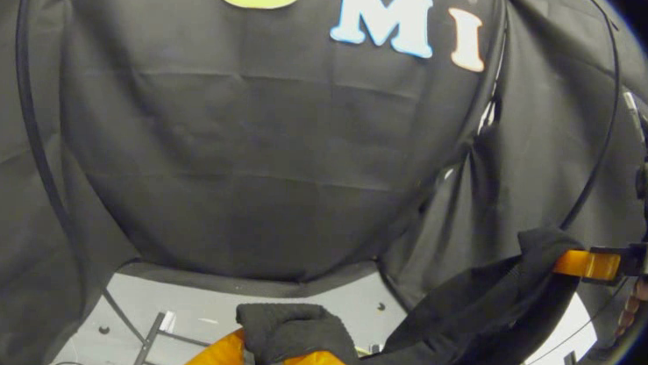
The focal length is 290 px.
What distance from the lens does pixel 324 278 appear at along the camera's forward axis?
120.6 centimetres

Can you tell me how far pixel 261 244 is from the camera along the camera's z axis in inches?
42.11

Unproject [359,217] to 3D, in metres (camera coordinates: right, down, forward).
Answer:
(0.147, 0.154, 1.105)

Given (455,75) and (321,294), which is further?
(321,294)

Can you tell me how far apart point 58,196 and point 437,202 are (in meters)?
1.37

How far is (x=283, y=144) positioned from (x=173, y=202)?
0.48 metres

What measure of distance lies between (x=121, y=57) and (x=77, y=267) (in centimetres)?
87.0

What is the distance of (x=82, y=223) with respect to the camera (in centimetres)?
72.8

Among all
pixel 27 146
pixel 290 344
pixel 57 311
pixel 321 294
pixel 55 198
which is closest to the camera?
pixel 290 344

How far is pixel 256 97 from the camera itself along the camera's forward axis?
812mm

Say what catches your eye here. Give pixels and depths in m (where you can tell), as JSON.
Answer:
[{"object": "black knit garment", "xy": [463, 317]}, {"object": "black rack pole", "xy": [29, 115], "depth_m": 0.213}, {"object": "grey floor", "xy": [191, 308], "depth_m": 0.929}]

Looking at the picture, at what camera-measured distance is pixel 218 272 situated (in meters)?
1.12

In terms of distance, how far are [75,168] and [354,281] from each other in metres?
1.29

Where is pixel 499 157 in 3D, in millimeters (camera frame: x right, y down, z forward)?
(745, -119, 1002)

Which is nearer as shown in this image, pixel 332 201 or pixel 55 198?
pixel 55 198

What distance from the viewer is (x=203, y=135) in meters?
0.83

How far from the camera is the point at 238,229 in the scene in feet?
3.34

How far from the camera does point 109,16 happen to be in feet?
1.72
